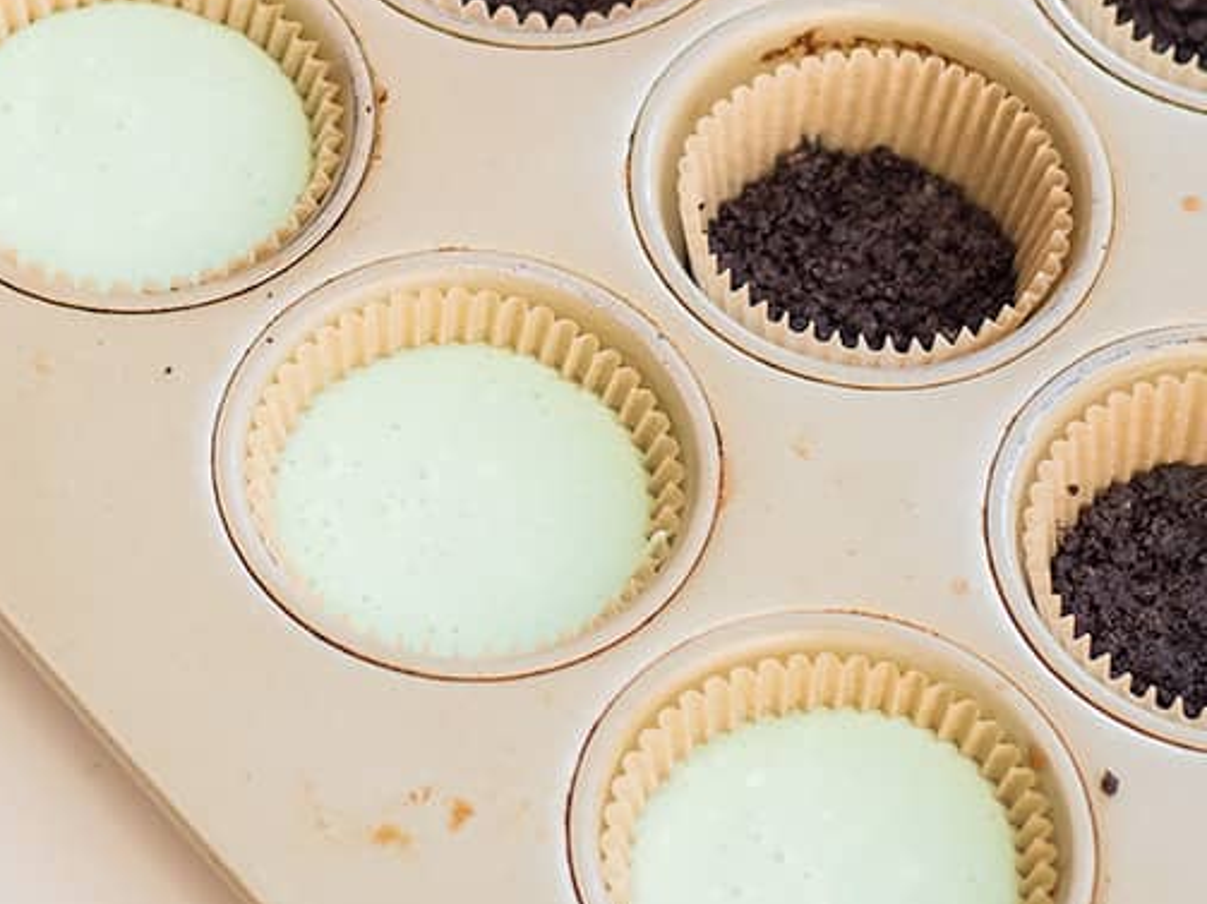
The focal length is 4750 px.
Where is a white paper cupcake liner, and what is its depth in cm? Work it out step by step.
Position in the image: (493, 332)
Opposite edges: (286, 356), (680, 442)
Span in pixels = sqrt((680 - 286)^2 + (442 - 356)^2) = 403 px
Physical span: about 5.8 cm
Distance from the camera = focal length * physical span / span in pixels = 4750 * 5.8 / 403 = 68.4 cm
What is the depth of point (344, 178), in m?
0.697
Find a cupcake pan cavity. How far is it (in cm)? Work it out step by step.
Position in the image: (471, 322)
Opposite edges: (231, 394), (716, 452)
Span in pixels = sqrt((716 - 231)^2 + (452 - 394)^2) = 488 px
Physical span: about 7.0 cm
Distance from the camera = focal length * physical span / span in pixels = 4750 * 7.0 / 488 = 68.1 cm
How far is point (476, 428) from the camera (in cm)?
68.9
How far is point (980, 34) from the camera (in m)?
0.722
